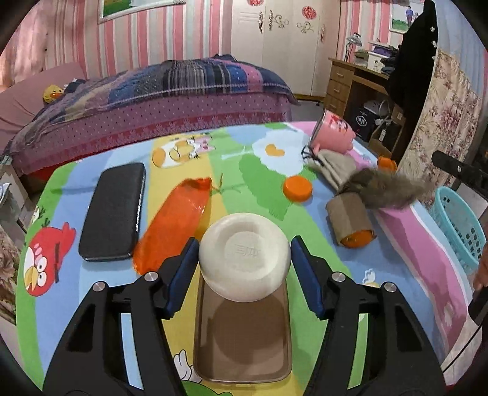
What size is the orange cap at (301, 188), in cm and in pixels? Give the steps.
Physical size ≈ 4.0 cm
Edge pixels: (282, 188), (312, 188)
Size in pixels = 312 − 282 = 30 px
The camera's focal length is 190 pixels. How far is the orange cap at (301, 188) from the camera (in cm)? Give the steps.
Depth = focal length × physical size / size in pixels = 190 × 4.0 / 30 = 25.3 cm
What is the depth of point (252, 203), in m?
0.230
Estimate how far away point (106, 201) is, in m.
0.196
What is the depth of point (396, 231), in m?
0.200
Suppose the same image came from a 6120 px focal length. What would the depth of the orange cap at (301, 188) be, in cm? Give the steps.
Depth = focal length × physical size / size in pixels = 6120 × 4.0 / 30 = 816.0 cm
